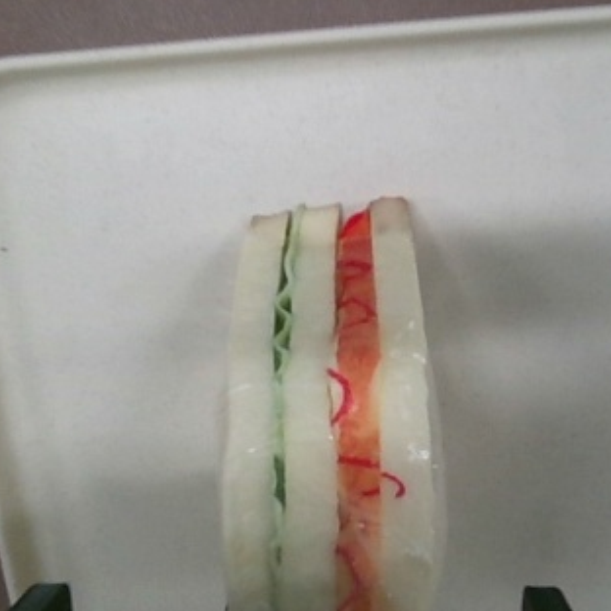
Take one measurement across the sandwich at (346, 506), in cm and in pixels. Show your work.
Real size ≈ 4.9 cm
Opposite edges: (222, 510), (443, 503)
Size in pixels = √((443 - 222)² + (510 - 503)²) = 221 px
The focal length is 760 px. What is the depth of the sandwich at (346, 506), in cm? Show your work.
Depth = focal length × real size / size in pixels = 760 × 4.9 / 221 = 16.9 cm
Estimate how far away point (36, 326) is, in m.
0.24
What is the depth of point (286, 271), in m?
0.21
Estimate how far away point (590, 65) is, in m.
0.21
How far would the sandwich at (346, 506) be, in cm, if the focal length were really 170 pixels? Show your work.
Depth = focal length × real size / size in pixels = 170 × 4.9 / 221 = 3.8 cm
